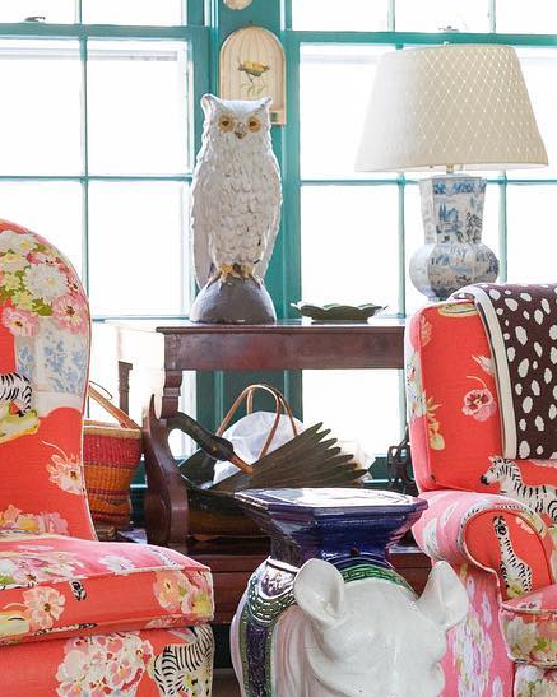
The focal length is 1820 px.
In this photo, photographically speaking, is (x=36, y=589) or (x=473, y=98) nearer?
(x=36, y=589)

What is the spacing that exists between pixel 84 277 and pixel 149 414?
29.0 inches

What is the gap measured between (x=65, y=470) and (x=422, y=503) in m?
0.57

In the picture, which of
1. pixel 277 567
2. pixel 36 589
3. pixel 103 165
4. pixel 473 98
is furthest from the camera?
pixel 103 165

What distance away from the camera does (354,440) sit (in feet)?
15.2

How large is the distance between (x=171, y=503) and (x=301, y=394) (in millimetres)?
927

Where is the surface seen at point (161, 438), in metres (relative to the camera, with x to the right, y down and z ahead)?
(-0.26, 0.20, 4.06)

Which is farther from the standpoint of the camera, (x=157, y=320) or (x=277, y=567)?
(x=157, y=320)

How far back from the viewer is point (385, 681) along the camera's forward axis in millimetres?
2602

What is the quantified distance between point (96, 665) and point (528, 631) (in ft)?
2.17

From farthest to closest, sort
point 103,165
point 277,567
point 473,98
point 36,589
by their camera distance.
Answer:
point 103,165, point 473,98, point 277,567, point 36,589

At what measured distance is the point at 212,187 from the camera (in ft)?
13.5

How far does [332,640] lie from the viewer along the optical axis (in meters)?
2.59

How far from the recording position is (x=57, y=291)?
115 inches

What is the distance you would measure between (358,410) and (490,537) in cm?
209

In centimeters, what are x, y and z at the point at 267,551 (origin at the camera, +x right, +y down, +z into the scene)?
(-3, 46, 409)

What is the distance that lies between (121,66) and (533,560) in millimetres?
2390

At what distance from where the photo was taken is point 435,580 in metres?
2.73

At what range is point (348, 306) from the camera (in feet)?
13.9

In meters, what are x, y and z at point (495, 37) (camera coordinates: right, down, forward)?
(0.59, -0.85, 4.95)

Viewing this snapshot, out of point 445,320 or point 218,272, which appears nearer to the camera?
point 445,320

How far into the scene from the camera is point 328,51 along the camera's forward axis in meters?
4.87

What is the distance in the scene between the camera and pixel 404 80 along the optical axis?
160 inches
